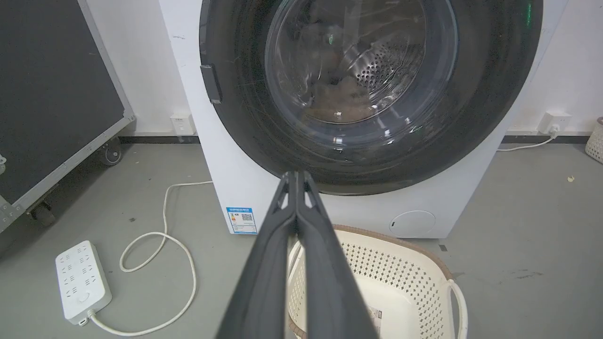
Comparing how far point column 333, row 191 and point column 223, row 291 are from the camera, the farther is point column 223, row 291.
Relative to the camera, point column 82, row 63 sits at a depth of 810 mm.
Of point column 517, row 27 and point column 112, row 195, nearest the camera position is point column 517, row 27.
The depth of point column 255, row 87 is 399 mm.
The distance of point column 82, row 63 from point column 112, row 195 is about 504 mm.
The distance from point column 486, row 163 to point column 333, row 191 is 327 mm.
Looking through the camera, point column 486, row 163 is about 471 mm away.
